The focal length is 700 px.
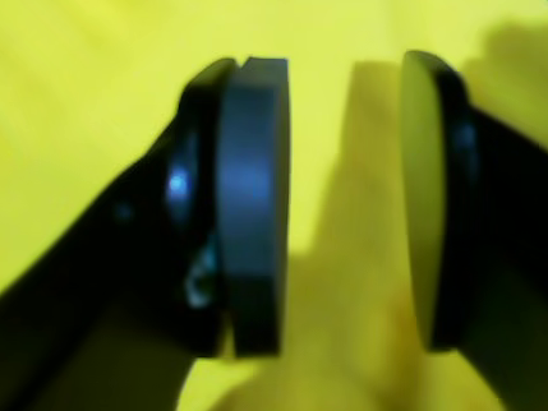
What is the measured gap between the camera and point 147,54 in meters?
0.22

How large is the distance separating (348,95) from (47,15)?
0.328 ft

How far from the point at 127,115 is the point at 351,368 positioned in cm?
10.4

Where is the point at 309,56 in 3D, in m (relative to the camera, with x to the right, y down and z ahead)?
(0.011, -0.046, 0.211)

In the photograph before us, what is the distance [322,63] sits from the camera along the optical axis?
211 mm

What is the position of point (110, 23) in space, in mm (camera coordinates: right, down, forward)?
(-51, -58, 223)

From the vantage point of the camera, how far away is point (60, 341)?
6.7 cm

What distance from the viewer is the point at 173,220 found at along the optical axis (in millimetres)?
83

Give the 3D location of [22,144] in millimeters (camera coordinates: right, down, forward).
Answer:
(-80, -20, 231)

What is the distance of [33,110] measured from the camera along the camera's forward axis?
9.05 inches

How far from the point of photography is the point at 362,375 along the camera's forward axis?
0.21m

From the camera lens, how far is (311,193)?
8.45 inches

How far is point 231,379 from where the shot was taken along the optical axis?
0.735 feet

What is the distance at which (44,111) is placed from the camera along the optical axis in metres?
0.23

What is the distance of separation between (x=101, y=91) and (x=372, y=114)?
86mm
